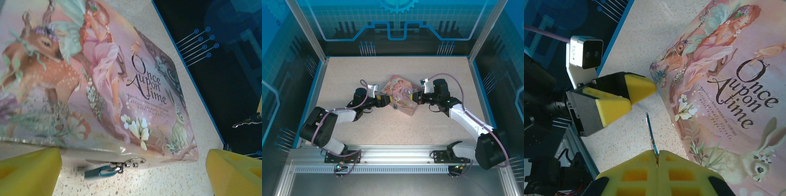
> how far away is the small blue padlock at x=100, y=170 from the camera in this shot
6.1 in
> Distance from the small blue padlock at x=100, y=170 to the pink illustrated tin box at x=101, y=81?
3.4 in
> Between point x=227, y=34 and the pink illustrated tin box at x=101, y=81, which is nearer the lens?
the pink illustrated tin box at x=101, y=81
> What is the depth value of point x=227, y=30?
24.1 in
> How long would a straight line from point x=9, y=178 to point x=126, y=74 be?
5.1 in
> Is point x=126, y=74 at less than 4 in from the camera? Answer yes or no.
no
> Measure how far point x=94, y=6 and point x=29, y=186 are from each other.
6.8 in
